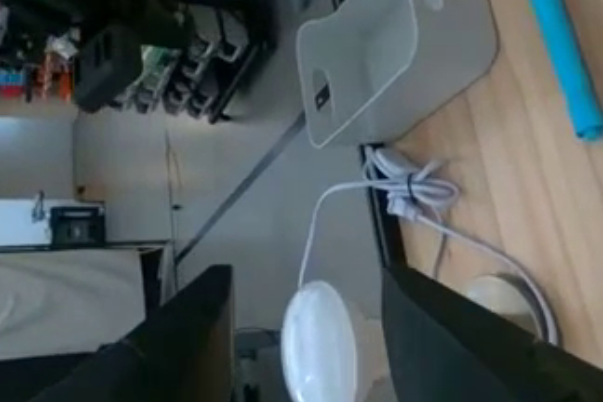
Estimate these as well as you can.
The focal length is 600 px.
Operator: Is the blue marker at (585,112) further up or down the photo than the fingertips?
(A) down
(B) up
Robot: (B) up
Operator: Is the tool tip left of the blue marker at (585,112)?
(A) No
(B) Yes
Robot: (B) Yes
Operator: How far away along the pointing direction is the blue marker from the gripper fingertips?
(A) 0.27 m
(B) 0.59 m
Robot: (A) 0.27 m
